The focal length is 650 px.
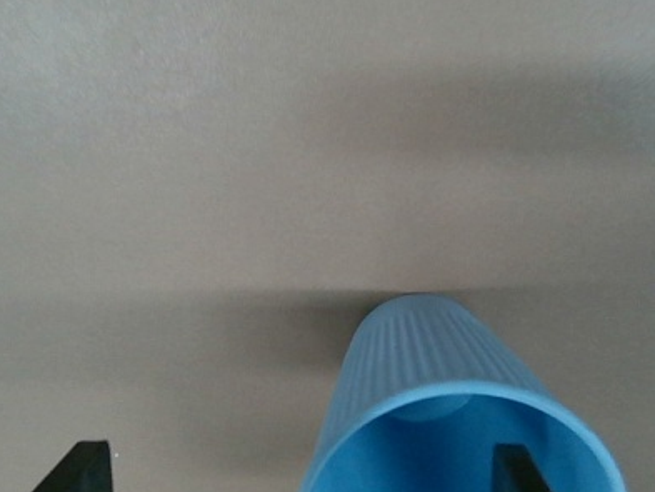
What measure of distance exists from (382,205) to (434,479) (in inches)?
4.07

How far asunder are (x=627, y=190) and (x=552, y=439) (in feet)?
0.340

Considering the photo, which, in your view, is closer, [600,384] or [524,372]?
[524,372]

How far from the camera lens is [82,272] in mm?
259

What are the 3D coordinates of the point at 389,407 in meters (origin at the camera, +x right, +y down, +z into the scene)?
(0.015, 0.038, 0.153)

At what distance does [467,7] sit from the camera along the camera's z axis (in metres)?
0.229

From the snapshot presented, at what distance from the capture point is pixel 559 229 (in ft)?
0.816

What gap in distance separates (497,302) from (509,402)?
0.129 feet

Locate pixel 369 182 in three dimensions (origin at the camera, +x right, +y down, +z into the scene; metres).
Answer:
(0.016, -0.024, 0.246)

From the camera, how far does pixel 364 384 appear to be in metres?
0.175

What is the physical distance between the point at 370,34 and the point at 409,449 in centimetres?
15.9

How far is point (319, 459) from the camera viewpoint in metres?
0.152

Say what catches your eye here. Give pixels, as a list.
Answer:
- cup [445, 406]

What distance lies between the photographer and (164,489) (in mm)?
284

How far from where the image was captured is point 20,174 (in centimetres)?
24.9

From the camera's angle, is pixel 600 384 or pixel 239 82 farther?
pixel 600 384

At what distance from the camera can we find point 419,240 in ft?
0.825

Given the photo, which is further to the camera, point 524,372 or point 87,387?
point 87,387
